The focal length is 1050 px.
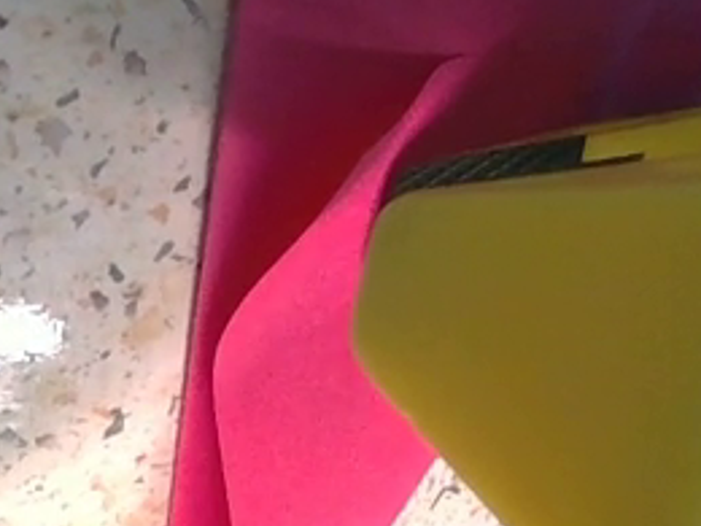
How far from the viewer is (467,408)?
8.3cm

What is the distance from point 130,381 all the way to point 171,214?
1.9cm

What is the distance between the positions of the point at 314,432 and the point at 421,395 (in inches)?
1.88

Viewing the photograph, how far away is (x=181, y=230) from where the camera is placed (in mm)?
107

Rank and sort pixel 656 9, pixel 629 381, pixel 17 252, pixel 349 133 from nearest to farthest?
pixel 629 381, pixel 17 252, pixel 349 133, pixel 656 9

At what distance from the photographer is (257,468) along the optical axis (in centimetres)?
12.8

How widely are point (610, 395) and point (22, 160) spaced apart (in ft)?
0.17

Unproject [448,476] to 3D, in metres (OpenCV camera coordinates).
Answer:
(0.014, 0.032, 0.162)

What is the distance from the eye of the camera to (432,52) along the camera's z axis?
120 mm

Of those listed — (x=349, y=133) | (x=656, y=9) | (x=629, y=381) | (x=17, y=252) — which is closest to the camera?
(x=629, y=381)

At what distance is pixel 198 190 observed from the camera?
0.11 meters

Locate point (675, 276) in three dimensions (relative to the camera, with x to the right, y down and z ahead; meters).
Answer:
(0.020, 0.001, 0.071)

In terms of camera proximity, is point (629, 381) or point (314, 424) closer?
point (629, 381)

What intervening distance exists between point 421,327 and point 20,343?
0.129 ft

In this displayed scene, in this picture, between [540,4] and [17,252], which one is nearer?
[17,252]

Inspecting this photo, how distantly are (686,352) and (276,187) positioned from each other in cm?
5.2

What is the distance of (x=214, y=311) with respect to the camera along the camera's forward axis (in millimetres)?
113

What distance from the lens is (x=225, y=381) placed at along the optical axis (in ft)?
0.39

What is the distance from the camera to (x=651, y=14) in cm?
14.7

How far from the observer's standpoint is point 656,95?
15.6cm

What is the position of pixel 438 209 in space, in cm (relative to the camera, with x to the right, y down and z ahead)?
(0.7, -0.4, 8.7)

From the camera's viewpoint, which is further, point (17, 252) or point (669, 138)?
point (669, 138)
